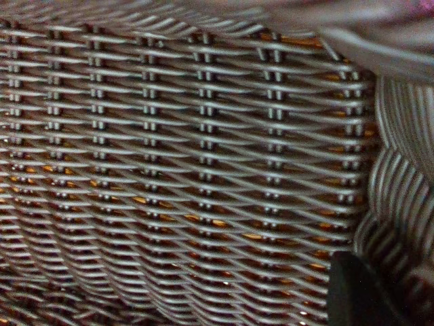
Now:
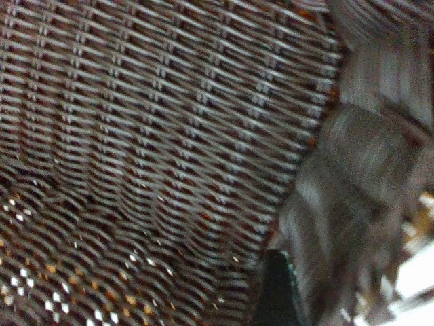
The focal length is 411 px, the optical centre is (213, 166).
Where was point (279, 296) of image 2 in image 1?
on the gripper
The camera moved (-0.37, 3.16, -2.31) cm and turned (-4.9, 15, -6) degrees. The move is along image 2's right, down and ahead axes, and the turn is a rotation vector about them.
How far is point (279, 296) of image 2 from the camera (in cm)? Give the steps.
Match in image 1: it moves with the camera, so can't triangulate
Depth by eye ≈ 9.6 cm
